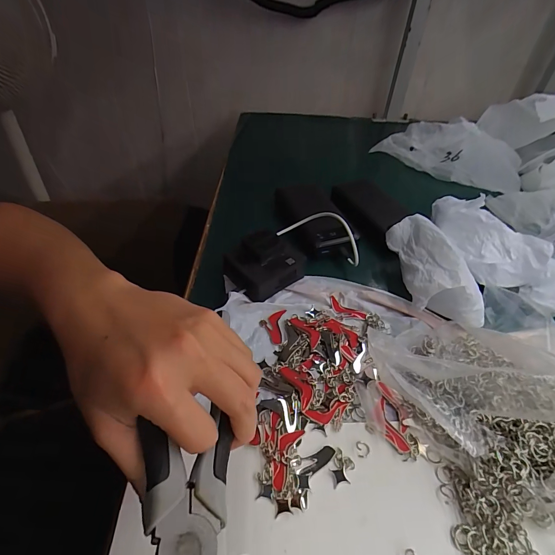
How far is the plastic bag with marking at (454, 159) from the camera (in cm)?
63.1
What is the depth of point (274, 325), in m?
0.36
